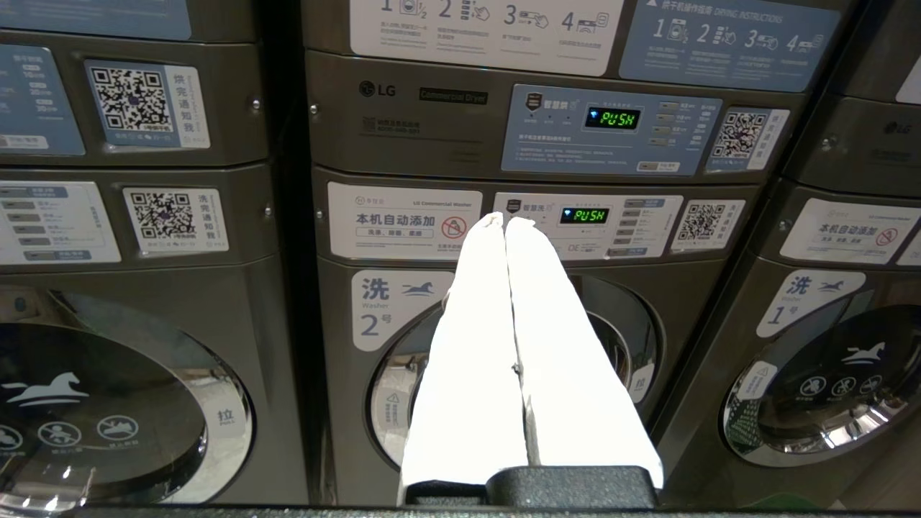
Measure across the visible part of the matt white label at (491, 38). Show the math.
Actual span: about 28.5 cm
Edge pixels: (350, 38), (614, 38)
Span in the image = 614 - 350 = 264 px
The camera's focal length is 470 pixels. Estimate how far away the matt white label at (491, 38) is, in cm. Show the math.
Depth = focal length * actual span / span in the image = 470 * 28.5 / 264 = 50.7 cm
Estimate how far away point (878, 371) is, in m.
0.980
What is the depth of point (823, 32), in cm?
57.1
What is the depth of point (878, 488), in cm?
128.3
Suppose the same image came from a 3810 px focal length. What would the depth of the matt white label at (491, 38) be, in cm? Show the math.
Depth = focal length * actual span / span in the image = 3810 * 28.5 / 264 = 411.3 cm
